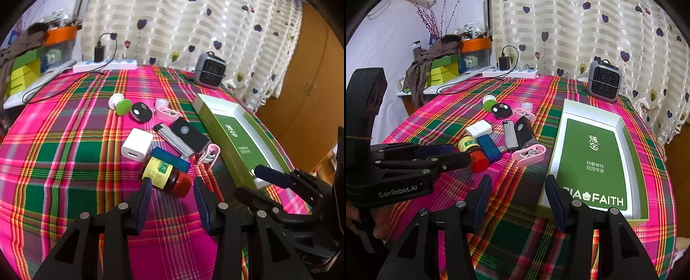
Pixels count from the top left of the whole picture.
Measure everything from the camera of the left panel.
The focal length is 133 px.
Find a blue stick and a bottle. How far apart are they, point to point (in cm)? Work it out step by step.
Blue stick: pixel (172, 159), depth ≈ 16.8 cm
Bottle: pixel (165, 176), depth ≈ 13.3 cm
Difference across the image ≈ 1.6 cm
Depth difference = 16.8 - 13.3 = 3.5 cm
Straight-line distance = √(difference across the image² + depth difference²) = √(1.6² + 3.5²) = 3.8 cm
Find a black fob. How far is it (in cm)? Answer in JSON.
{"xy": [141, 112], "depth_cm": 21.9}
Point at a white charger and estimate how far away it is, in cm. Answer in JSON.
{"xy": [137, 145], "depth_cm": 16.4}
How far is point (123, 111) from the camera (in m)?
0.217
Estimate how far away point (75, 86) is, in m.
0.266
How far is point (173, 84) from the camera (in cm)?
39.5
